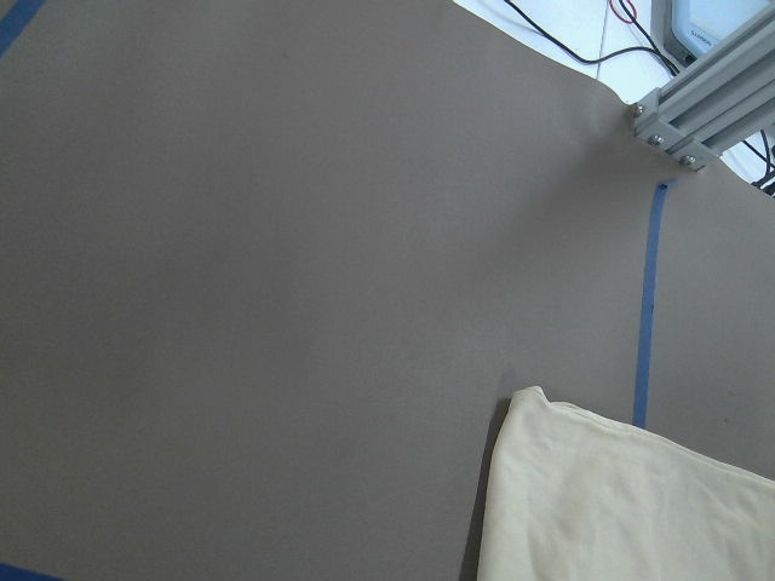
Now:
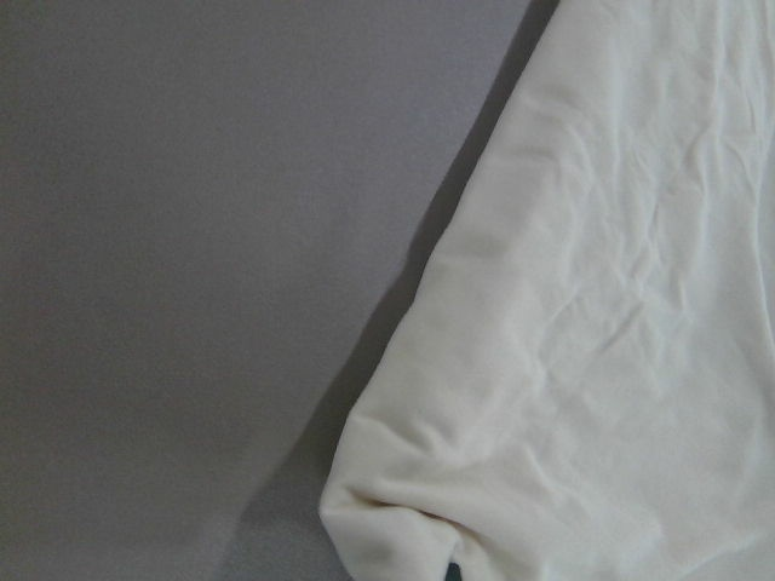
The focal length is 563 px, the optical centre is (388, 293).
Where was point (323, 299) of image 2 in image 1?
out of view
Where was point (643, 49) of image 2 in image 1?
out of view
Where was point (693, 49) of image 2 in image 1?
out of view
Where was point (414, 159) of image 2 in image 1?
out of view
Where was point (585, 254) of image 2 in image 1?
out of view
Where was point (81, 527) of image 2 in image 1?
out of view
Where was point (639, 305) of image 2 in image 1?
out of view
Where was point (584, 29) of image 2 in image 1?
out of view
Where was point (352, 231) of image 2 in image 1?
out of view
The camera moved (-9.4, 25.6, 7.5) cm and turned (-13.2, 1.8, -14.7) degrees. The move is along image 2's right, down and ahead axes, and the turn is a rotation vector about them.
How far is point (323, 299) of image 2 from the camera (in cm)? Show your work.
Same point in image 1: out of view, so can't triangulate
Depth by eye ≈ 16.3 cm
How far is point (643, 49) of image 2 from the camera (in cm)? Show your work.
Same point in image 1: out of view, so can't triangulate
Depth by eye ≈ 21.1 cm
